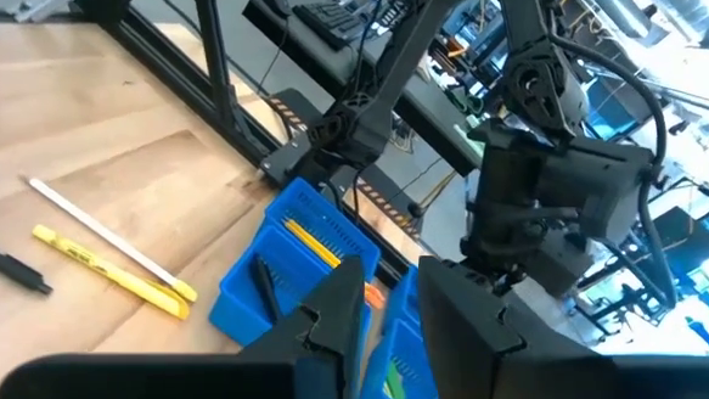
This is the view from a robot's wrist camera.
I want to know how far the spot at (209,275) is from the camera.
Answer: approximately 0.402m
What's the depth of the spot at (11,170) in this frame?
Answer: approximately 0.335m
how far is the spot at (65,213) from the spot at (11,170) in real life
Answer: approximately 0.055m
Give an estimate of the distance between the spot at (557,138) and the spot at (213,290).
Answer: approximately 0.346m
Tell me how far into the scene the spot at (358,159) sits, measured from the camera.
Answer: approximately 0.543m
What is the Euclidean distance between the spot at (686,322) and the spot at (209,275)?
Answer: approximately 4.954m
